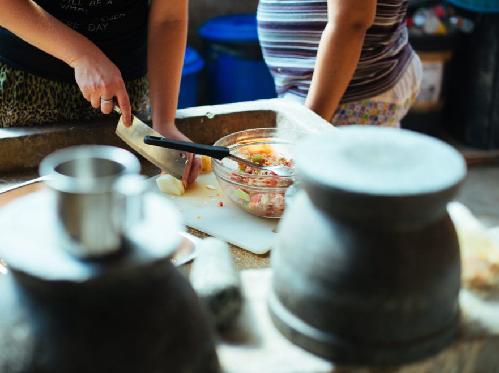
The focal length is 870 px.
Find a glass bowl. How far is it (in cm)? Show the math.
Position in the image: (256, 181)
Endpoints: (246, 211), (267, 128)
Size in the image = sqrt((267 - 246)^2 + (211 - 128)^2) = 86 px
Actual size ≈ 16.8 cm
Depth = focal length * actual size / size in the image = 870 * 16.8 / 86 = 170.0 cm
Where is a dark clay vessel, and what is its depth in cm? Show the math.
Position in the image: (370, 248)
Endpoints: (357, 363), (383, 128)
Size in the image = sqrt((383 - 357)^2 + (363 - 128)^2) = 236 px
Actual size ≈ 31.2 cm
Depth = focal length * actual size / size in the image = 870 * 31.2 / 236 = 115.0 cm
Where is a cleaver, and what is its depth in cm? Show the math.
Position in the image: (152, 151)
Endpoints: (115, 110), (183, 171)
Size in the image = sqrt((183 - 115)^2 + (171 - 110)^2) = 91 px
Actual size ≈ 18.6 cm
Depth = focal length * actual size / size in the image = 870 * 18.6 / 91 = 177.8 cm
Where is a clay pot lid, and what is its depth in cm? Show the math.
Position in the image: (379, 161)
Endpoints: (294, 156), (465, 166)
Size in the image = sqrt((465 - 294)^2 + (166 - 156)^2) = 171 px
Actual size ≈ 22.8 cm
Depth = focal length * actual size / size in the image = 870 * 22.8 / 171 = 116.0 cm
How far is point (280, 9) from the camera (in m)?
2.087
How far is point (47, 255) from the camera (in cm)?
106.9
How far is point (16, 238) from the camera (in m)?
1.086
